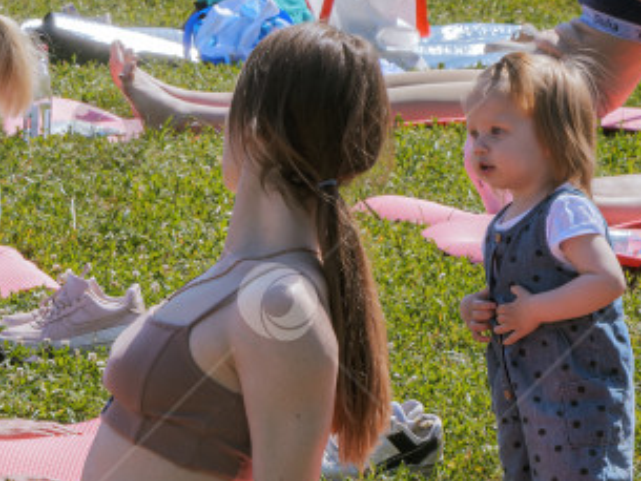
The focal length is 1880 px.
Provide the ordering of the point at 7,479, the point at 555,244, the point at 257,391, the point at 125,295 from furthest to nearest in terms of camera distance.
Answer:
the point at 125,295, the point at 7,479, the point at 555,244, the point at 257,391

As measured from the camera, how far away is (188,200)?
6845mm

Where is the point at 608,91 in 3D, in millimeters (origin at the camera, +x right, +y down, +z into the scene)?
(1123, -582, 7276)

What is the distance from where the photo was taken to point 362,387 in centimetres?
324

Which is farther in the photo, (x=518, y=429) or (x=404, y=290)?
(x=404, y=290)

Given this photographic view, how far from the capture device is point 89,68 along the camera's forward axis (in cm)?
872

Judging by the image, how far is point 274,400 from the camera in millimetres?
3011

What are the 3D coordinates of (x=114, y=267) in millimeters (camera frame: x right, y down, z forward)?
(-680, 89, 6247)

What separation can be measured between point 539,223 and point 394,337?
174 centimetres

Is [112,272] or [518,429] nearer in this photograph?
[518,429]

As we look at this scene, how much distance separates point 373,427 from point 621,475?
81cm

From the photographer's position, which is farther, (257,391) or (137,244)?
(137,244)

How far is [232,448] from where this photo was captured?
3.12 m

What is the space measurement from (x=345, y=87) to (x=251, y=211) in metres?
0.27

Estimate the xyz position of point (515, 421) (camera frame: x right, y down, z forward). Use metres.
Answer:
(0.41, 0.38, 3.97)

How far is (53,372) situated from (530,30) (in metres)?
2.90

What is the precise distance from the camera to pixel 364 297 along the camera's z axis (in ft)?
10.5

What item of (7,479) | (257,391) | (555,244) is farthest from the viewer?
(7,479)

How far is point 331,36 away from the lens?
3.15m

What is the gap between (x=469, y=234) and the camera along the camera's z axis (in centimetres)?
641

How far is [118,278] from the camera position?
6.17m

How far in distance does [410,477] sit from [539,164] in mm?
1101

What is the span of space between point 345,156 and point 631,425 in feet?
3.61
